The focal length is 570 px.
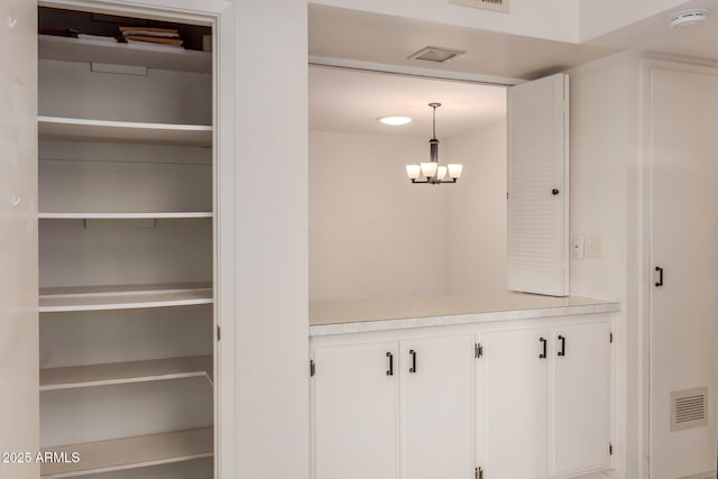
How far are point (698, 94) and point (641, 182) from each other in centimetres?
63

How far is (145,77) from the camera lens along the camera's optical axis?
2781 mm

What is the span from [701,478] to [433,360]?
1750 mm

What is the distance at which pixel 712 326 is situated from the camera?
314 cm

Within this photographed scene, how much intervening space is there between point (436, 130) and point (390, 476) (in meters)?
5.45

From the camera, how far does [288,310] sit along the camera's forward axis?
2275 millimetres

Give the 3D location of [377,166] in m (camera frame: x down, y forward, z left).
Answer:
(-0.97, 7.66, -0.25)

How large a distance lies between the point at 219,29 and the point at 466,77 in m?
1.56

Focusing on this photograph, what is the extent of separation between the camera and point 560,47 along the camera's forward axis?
2.86 meters

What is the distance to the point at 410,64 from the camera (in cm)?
307

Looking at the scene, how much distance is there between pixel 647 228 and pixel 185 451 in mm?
2492

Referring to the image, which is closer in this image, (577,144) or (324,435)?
(324,435)

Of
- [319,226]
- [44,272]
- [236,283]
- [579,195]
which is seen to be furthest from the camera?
[319,226]

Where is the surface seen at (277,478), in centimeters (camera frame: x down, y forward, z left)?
(94, 226, 32)

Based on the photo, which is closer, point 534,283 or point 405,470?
point 405,470

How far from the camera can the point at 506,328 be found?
2762mm

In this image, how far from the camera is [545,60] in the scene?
3.07 meters

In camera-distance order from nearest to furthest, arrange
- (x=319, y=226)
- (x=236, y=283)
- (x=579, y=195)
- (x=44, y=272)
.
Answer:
(x=236, y=283), (x=44, y=272), (x=579, y=195), (x=319, y=226)

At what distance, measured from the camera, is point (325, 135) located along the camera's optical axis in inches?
289

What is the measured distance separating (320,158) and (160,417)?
4904 millimetres

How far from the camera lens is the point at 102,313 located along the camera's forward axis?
2.73m

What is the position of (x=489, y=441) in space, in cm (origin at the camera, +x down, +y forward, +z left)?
(96, 272, -62)

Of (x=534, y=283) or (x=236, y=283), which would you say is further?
(x=534, y=283)
